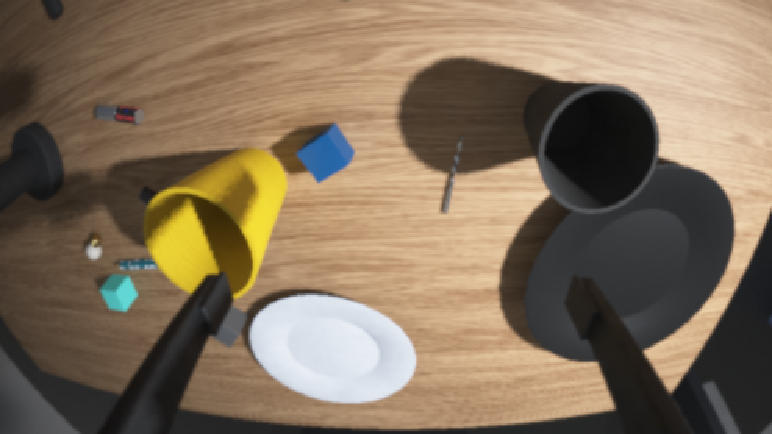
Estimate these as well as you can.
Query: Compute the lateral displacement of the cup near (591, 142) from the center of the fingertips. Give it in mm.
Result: Looks like 136 millimeters right.
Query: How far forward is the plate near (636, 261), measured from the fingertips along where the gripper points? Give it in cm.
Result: 17 centimeters from the fingertips.
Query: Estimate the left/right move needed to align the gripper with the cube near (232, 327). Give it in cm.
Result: About 18 centimeters left, I think.
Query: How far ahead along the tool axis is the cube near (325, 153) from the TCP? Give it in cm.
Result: 15 centimeters along the approach axis.
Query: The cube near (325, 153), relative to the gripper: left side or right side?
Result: I'd say left.
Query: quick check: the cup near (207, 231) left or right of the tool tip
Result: Pretty sure it's left.
